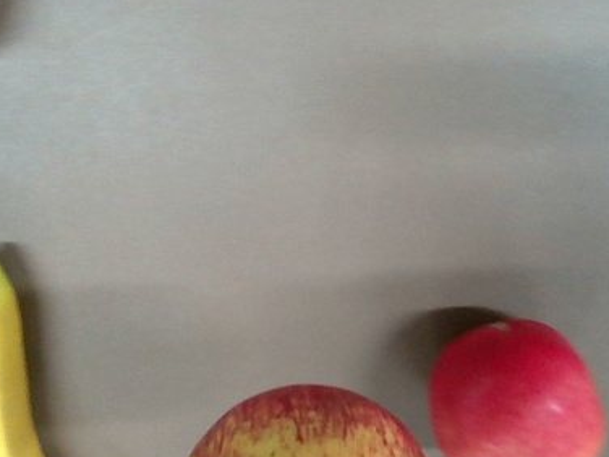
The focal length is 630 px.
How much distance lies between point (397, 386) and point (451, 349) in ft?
0.159

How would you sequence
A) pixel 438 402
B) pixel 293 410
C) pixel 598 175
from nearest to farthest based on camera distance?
pixel 293 410, pixel 438 402, pixel 598 175

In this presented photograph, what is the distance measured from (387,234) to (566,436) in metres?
0.118

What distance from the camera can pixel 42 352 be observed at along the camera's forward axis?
12.26 inches

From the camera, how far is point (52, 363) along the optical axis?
31.3 centimetres

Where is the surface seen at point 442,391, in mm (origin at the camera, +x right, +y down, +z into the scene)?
(60, 70, 261)

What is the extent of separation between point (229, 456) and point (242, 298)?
0.569 ft

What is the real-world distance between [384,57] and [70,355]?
0.205 meters

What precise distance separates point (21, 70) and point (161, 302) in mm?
116

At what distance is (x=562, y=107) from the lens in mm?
280

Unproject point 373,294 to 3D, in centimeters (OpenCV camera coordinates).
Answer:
(3.3, 3.2, 30.1)

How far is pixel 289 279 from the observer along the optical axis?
300mm

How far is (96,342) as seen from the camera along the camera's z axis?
1.016ft

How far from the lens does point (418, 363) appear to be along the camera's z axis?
1.012 feet

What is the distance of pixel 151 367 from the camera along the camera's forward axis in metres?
0.312

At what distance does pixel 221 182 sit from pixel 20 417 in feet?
0.480

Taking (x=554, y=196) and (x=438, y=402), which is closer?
(x=438, y=402)

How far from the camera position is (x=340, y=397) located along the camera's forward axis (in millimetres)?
145

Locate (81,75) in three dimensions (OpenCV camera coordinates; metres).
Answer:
(-0.094, -0.064, 0.281)

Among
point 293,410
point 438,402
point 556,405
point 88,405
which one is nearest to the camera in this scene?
point 293,410

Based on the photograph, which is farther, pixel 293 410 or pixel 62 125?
pixel 62 125

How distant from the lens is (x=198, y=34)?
277 mm

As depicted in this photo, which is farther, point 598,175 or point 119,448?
point 119,448
